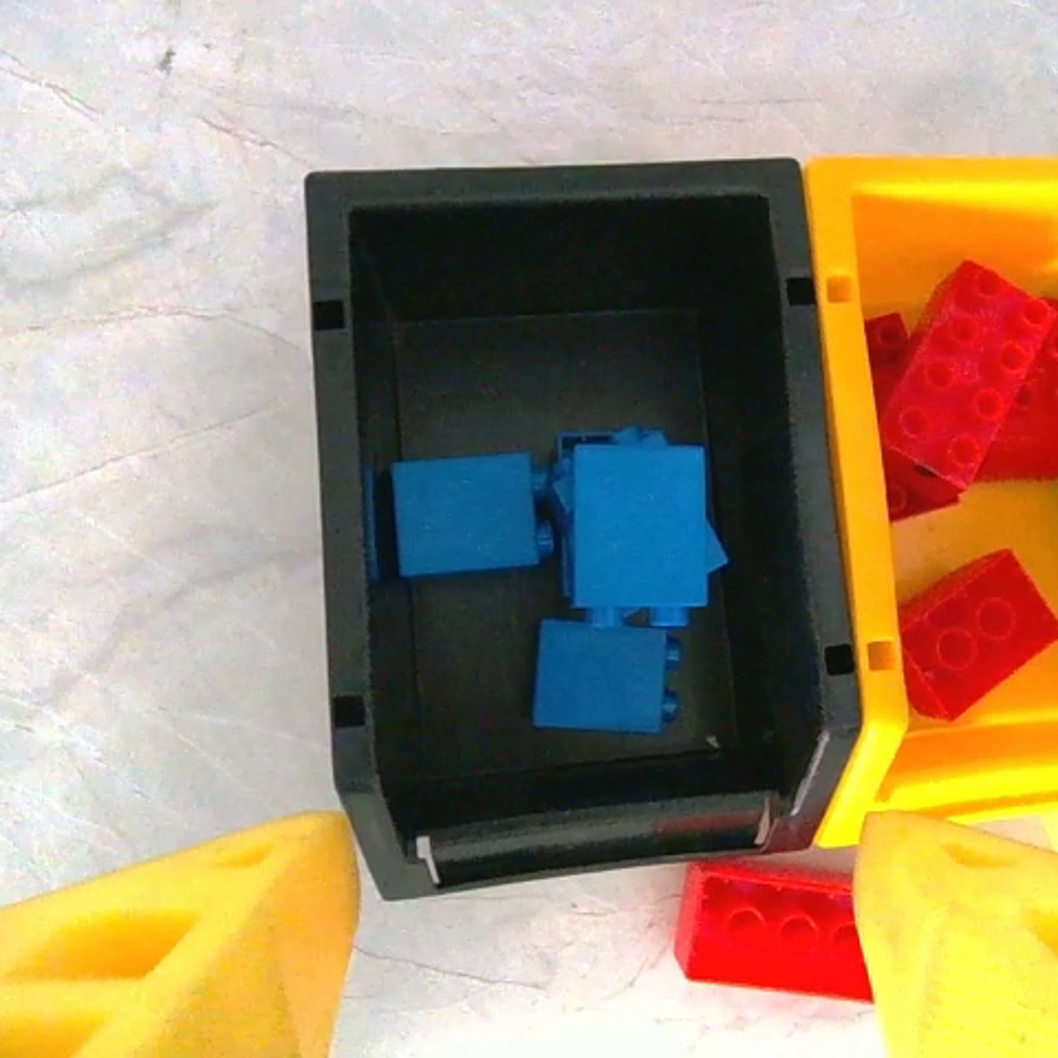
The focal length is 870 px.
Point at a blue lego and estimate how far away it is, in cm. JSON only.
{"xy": [600, 677], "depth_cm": 25.5}
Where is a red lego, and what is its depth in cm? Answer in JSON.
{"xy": [757, 926], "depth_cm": 25.1}
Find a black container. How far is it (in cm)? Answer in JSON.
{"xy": [503, 309], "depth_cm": 27.2}
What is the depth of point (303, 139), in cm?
28.0
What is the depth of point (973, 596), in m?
0.26
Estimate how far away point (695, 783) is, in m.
0.25
